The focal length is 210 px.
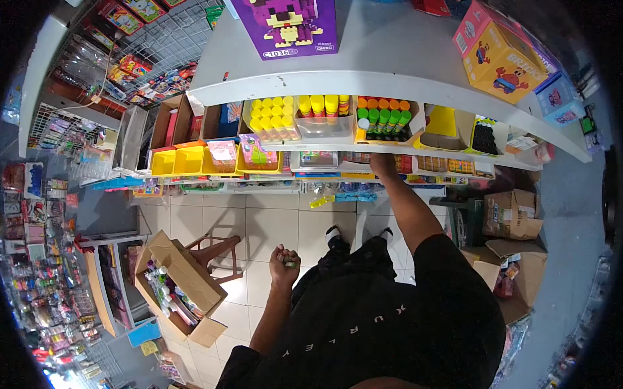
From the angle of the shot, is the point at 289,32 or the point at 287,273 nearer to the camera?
the point at 289,32

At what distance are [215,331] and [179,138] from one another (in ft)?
3.054

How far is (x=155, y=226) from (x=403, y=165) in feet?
7.016

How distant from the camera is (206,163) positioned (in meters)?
0.733

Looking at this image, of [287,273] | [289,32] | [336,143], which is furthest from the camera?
[287,273]

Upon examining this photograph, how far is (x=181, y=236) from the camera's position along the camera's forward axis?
1518mm

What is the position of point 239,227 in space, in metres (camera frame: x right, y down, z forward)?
(-0.538, 0.245, 1.447)

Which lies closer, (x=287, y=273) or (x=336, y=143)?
(x=336, y=143)

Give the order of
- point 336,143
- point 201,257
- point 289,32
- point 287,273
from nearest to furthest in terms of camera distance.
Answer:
point 289,32 < point 336,143 < point 287,273 < point 201,257

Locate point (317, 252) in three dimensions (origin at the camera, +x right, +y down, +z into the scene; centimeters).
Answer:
(4.4, 39.2, 133.9)

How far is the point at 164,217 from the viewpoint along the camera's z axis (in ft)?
5.113

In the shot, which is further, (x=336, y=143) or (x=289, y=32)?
(x=336, y=143)

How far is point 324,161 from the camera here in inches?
27.01

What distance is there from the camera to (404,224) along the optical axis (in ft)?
1.369

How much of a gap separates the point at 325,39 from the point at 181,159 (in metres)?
0.857

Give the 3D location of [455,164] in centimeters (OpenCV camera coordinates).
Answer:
(56.6, -11.8, 65.3)

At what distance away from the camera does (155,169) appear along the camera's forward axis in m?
0.742

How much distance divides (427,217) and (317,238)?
3.446 feet

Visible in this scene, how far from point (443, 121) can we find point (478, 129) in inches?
4.45

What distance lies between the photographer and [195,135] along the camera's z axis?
0.785 meters

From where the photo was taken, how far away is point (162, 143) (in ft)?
2.418

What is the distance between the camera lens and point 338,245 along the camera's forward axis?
1.341 m

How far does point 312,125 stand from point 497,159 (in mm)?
496
